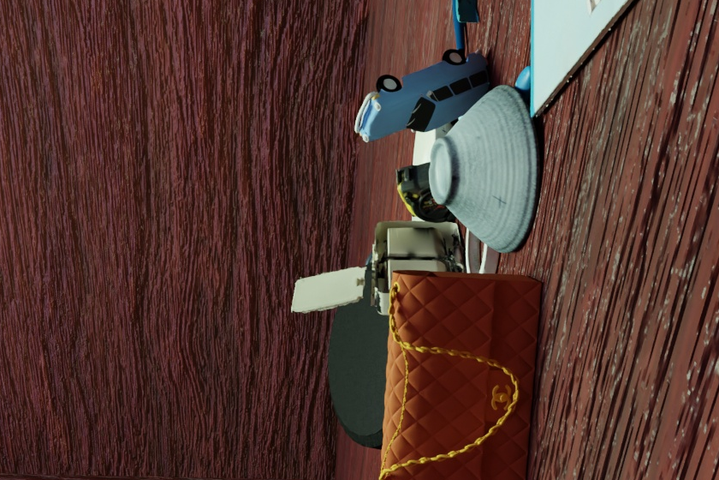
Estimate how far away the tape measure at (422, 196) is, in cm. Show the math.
Endpoints: (407, 166), (435, 222)
Real size ≈ 6.8 cm
Apparent size = sqrt((435 - 407)^2 + (222 - 166)^2) = 63 px
Focal length ≈ 790 px
Distance = focal length * real size / apparent size = 790 * 6.8 / 63 = 85.3 cm
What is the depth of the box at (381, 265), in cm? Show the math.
Endpoints: (293, 312), (452, 222)
Real size ≈ 19.8 cm
Apparent size = sqrt((452 - 293)^2 + (312 - 222)^2) = 183 px
Distance = focal length * real size / apparent size = 790 * 19.8 / 183 = 85.5 cm
